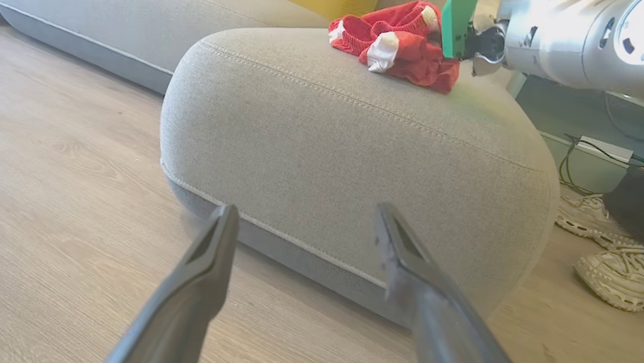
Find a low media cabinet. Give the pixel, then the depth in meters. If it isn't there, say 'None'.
None
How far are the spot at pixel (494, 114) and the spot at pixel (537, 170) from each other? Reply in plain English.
Straight-line distance, the spot at pixel (494, 114) to the spot at pixel (537, 170): 0.093 m.
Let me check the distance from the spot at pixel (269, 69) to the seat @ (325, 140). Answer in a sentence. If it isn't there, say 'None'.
A straight line from the spot at pixel (269, 69) to the seat @ (325, 140) would be 0.122 m long.
